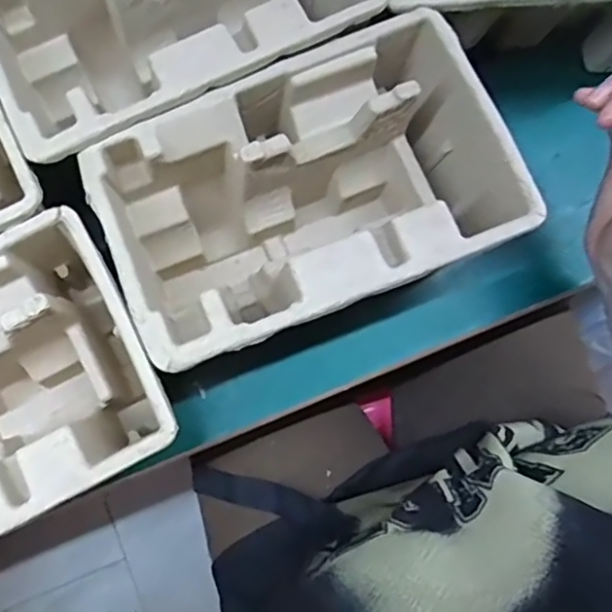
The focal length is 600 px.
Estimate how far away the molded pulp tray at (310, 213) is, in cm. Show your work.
Endpoints: (116, 266), (499, 113)
Physical size ~ 26.0 cm
Size in the image = sqrt((499 - 116)**2 + (266 - 113)**2) = 412 px
Distance from the camera = focal length * physical size / size in the image = 600 * 26.0 / 412 = 37.9 cm
